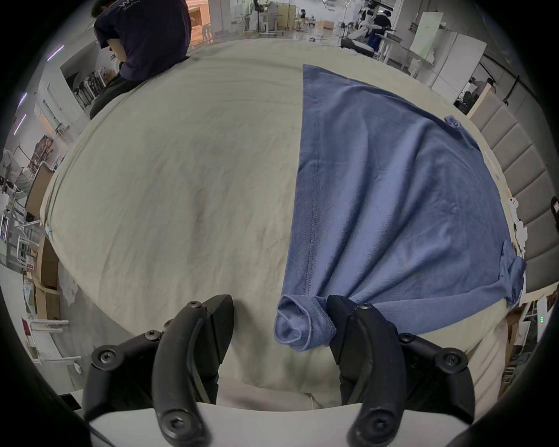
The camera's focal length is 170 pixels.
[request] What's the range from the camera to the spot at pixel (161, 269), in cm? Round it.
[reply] About 11 cm.
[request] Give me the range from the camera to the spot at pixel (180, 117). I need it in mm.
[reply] Approximately 184 mm.
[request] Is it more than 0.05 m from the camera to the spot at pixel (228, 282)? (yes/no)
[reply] yes
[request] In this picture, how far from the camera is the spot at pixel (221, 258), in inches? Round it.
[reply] Maybe 5 in.
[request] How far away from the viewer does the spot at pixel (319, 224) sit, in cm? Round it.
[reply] Somewhere near 15 cm.
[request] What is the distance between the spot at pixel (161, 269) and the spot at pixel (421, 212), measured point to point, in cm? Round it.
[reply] The distance is about 29 cm.
